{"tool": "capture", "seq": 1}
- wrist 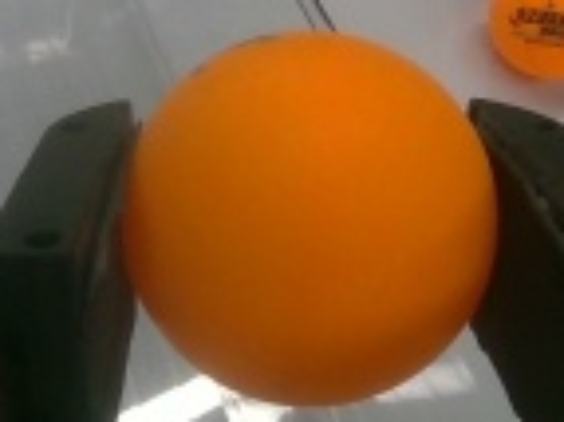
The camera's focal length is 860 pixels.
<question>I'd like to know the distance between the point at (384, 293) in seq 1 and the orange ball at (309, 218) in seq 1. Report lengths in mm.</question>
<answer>9 millimetres</answer>
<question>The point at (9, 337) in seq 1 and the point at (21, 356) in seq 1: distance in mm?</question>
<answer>2 millimetres</answer>
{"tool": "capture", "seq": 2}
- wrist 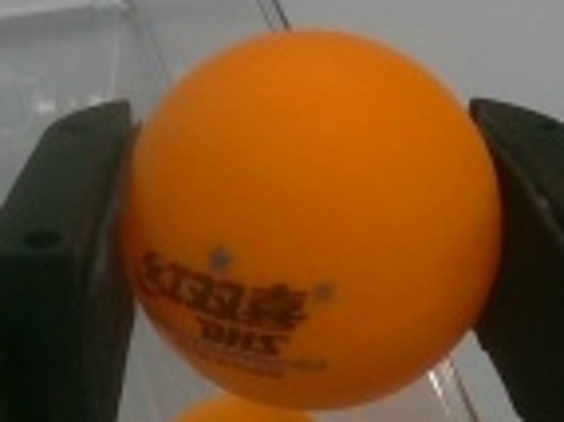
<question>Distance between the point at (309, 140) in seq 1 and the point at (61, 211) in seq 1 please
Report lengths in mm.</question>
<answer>24 millimetres</answer>
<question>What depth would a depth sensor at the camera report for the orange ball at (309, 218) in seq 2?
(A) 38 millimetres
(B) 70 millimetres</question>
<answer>(B)</answer>
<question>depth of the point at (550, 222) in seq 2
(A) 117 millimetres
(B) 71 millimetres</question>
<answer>(B)</answer>
